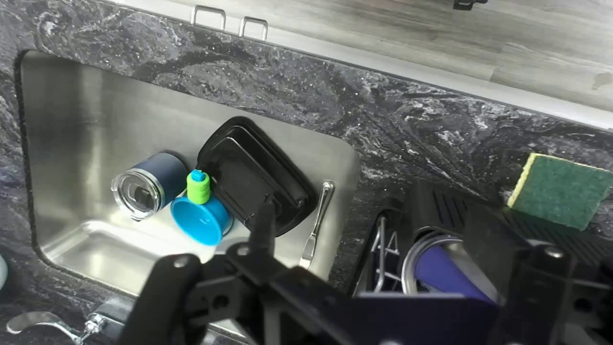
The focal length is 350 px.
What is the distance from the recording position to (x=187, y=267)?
10.4 centimetres

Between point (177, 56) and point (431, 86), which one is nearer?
point (431, 86)

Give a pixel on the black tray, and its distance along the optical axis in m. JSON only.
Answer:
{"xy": [242, 165], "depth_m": 0.571}

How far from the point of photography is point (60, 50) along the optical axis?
48.3 cm

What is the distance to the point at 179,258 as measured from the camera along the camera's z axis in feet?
0.35

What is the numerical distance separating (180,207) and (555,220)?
22.39 inches

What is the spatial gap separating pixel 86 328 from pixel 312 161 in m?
0.57

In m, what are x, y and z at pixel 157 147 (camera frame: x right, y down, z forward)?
(-0.284, -0.051, 0.672)

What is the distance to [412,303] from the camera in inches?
3.69

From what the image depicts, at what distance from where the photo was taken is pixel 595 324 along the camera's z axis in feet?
0.37

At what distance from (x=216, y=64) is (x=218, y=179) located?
0.22 m

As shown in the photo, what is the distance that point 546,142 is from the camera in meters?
0.38

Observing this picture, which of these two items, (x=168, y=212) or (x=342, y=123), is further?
(x=168, y=212)

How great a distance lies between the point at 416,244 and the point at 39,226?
688mm

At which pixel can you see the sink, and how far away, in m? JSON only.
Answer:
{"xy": [58, 144], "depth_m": 0.640}

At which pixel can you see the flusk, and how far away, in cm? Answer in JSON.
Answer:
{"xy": [168, 173], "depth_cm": 60.9}

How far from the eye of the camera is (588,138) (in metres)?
0.37

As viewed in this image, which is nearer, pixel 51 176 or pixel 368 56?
pixel 368 56

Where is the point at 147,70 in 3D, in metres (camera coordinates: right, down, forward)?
(-0.205, -0.135, 0.456)

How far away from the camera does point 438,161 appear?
1.341 feet
